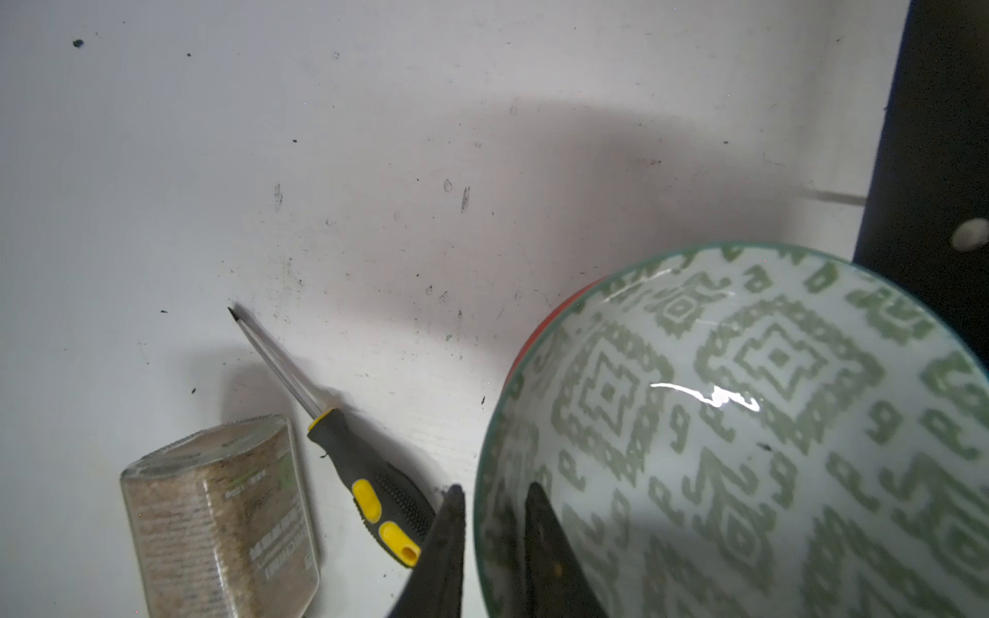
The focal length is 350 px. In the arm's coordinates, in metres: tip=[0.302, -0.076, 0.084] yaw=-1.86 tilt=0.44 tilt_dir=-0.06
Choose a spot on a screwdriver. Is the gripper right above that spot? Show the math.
Screwdriver: pixel (396, 511)
Where the gripper would land: (489, 502)
Error right in the picture ~ -0.048 m
Error up in the picture ~ -0.039 m
Picture right, in the arm's axes = (cos(yaw), sin(yaw)) = (cos(-1.86), sin(-1.86)) = (-0.285, -0.958)
Picture up, in the arm's axes = (-sin(yaw), cos(yaw)) = (0.958, -0.285)
Move = error right * picture right + error up * picture up = -0.048 * (-0.285, -0.958) + (-0.039) * (0.958, -0.285) = (-0.024, 0.057) m
Target = tip + move = (0.302, -0.076) + (-0.024, 0.057) = (0.278, -0.019) m
Distance to move = sqrt((-0.024)**2 + 0.057**2) = 0.062 m
Lined up (within 0.02 m)? 0.062 >= 0.02, so no
